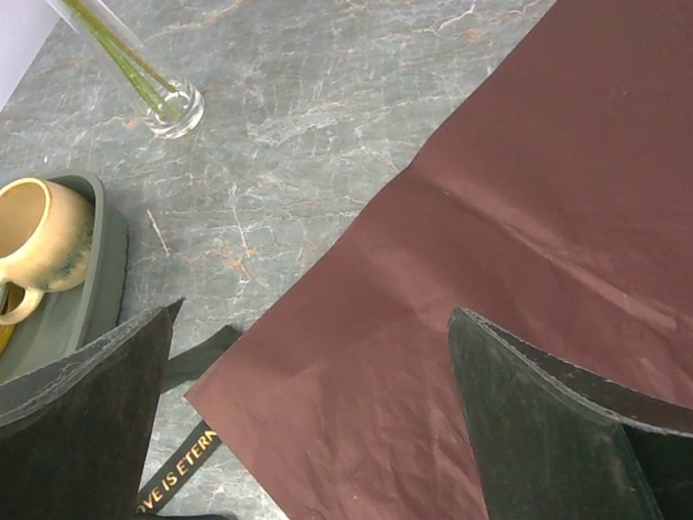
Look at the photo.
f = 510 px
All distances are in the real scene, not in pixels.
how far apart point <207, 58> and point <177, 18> Approximately 10.6 cm.
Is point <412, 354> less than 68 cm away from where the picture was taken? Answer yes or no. Yes
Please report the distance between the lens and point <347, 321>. 39.6 cm from the camera.
